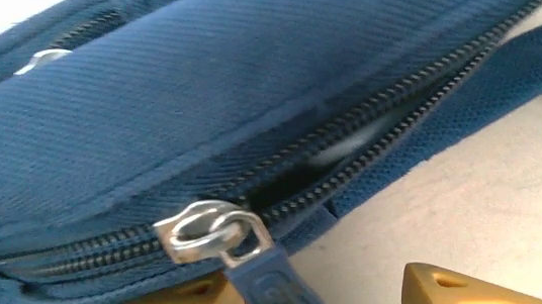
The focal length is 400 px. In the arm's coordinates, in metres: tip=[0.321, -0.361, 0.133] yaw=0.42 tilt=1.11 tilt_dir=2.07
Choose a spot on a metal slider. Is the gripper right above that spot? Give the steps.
Metal slider: pixel (204, 230)
Going straight down, the gripper lands at: (319, 283)
Offset right in the picture ≈ -0.012 m
Offset up in the picture ≈ -0.003 m
Picture right, in the arm's axes = (cos(yaw), sin(yaw)) = (cos(0.42), sin(0.42)) = (0.913, 0.408)
Picture up, in the arm's axes = (-sin(yaw), cos(yaw)) = (-0.408, 0.913)
Move = offset right × picture right + offset up × picture up = -0.012 × (0.913, 0.408) + (-0.003) × (-0.408, 0.913) = (-0.010, -0.008) m
Goal = tip + move = (0.321, -0.361) + (-0.010, -0.008) = (0.311, -0.369) m
Length of the move = √((-0.010)² + (-0.008)²) = 0.013 m
Lined up (within 0.02 m)? 0.013 < 0.02, so yes
